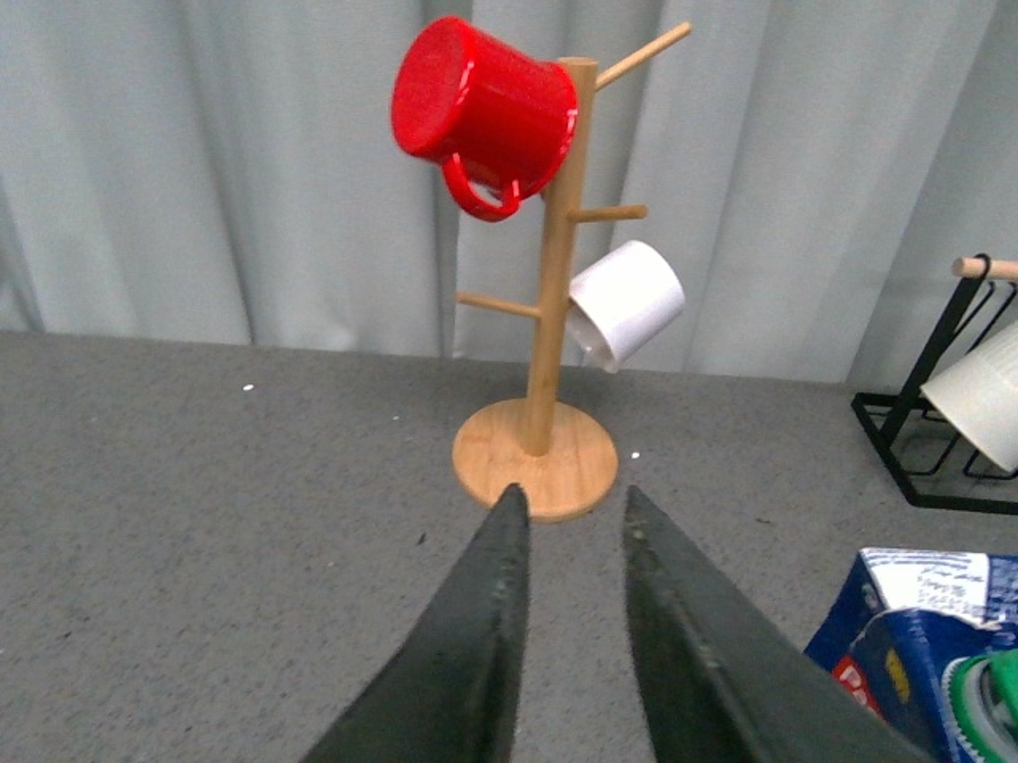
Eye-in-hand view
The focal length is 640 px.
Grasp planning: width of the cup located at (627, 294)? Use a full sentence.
The cup located at (627, 294) has a width of 6.2 cm.
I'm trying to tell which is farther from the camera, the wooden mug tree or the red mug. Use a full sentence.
Comparing the red mug and the wooden mug tree, the more distant object is the wooden mug tree.
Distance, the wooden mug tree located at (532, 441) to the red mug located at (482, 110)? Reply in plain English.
Straight-line distance, the wooden mug tree located at (532, 441) to the red mug located at (482, 110): 26.0 cm.
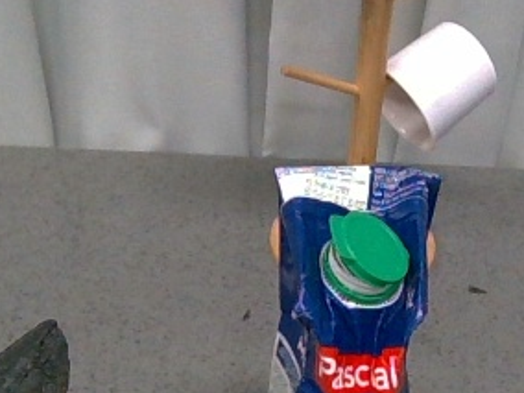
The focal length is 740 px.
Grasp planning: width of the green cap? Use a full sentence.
The green cap has a width of 3.0 cm.
